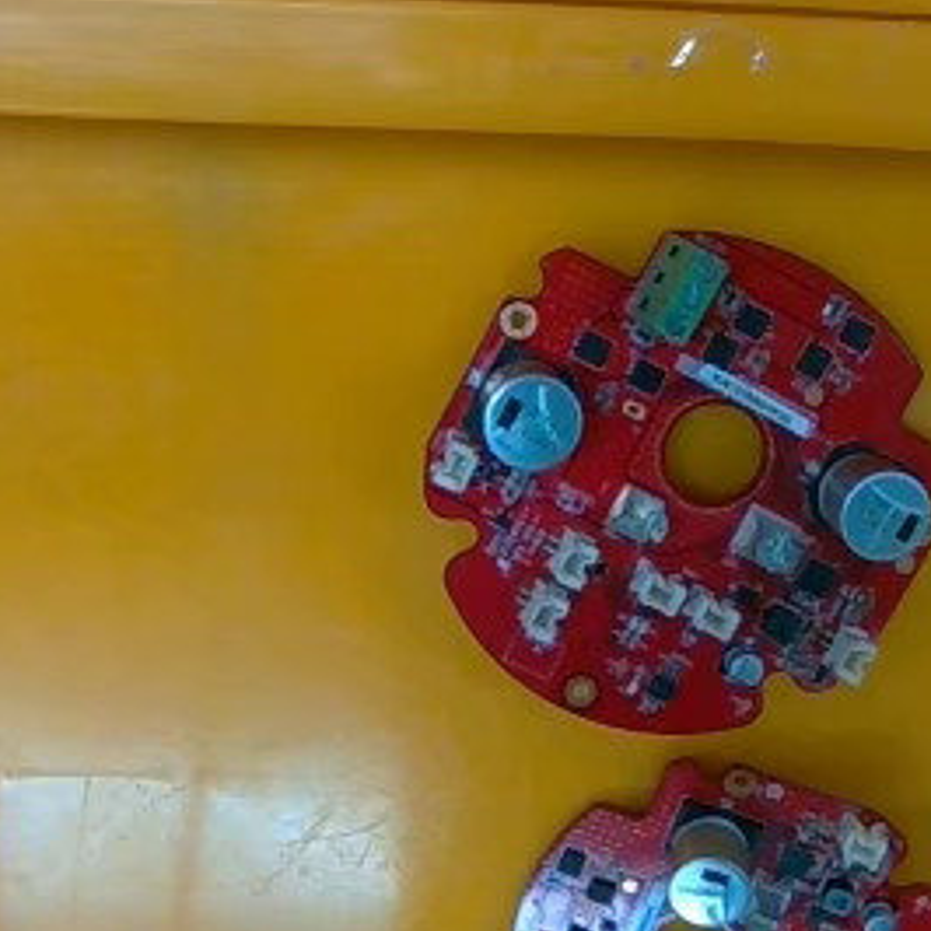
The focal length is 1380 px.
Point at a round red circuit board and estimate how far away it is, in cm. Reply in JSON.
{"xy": [582, 561], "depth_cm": 24.4}
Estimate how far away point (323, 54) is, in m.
0.161
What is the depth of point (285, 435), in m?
0.246
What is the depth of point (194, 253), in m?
0.233
